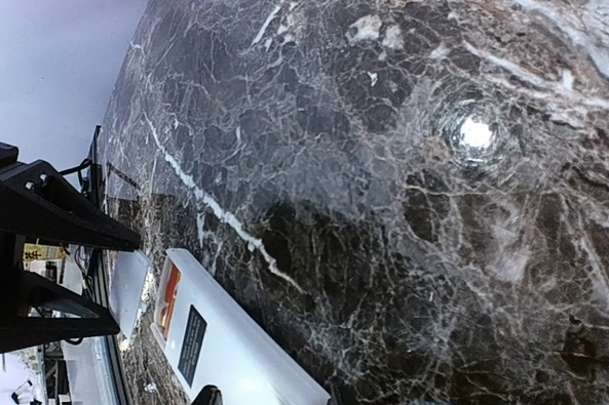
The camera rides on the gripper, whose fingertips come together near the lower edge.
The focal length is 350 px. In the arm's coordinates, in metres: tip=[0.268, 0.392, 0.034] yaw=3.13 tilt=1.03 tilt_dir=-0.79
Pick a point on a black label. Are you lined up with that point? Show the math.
Black label: at (196, 325)
Spot straight below the gripper: (297, 396)
Error right in the picture ≈ -0.060 m
Error up in the picture ≈ 0.018 m
Picture right, in the arm's axes = (cos(yaw), sin(yaw)) = (cos(3.13), sin(3.13)) = (-1.000, 0.012)
Picture up, in the arm's axes = (-sin(yaw), cos(yaw)) = (-0.012, -1.000)
Move = error right × picture right + error up × picture up = -0.060 × (-1.000, 0.012) + 0.018 × (-0.012, -1.000) = (0.060, -0.019) m
New position = tip + move = (0.268, 0.392) + (0.060, -0.019) = (0.328, 0.373) m
Distance to move = √(0.060² + (-0.019)²) = 0.063 m
Lined up (within 0.02 m)? 0.063 ≥ 0.02, so no
